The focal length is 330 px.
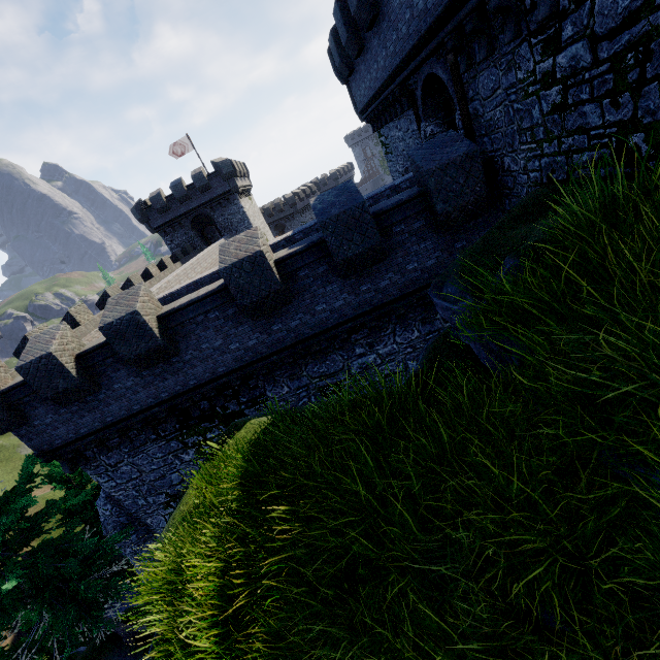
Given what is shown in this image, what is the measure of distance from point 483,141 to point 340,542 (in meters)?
9.99

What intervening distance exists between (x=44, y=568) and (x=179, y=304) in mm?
8712

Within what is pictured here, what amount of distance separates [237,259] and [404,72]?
842 cm

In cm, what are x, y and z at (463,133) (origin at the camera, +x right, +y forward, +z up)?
(377, 930, 554)

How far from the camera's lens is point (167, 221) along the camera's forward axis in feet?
117

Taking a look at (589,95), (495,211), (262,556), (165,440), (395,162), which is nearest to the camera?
(262,556)

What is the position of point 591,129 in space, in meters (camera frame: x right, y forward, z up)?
(4.44, 5.61, 3.41)

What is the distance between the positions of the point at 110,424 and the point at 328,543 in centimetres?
1141

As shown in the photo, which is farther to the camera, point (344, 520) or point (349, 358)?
point (349, 358)

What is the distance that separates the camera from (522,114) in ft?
23.1

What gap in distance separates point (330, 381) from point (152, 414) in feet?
20.7

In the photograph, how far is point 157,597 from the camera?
4363 mm

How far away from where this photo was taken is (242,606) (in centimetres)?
383

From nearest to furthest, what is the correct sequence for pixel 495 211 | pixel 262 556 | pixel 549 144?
pixel 262 556, pixel 549 144, pixel 495 211

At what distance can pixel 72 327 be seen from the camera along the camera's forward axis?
18.0 meters

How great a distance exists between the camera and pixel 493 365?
13.1 feet

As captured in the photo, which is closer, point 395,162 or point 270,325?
point 270,325

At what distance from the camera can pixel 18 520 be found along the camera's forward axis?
32.6ft

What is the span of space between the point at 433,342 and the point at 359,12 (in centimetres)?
1162

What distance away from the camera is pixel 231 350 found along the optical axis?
1058cm

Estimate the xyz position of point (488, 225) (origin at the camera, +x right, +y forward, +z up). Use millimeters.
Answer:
(4542, 9469, 3003)

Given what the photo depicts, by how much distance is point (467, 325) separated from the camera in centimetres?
409

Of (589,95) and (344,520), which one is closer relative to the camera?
(344,520)
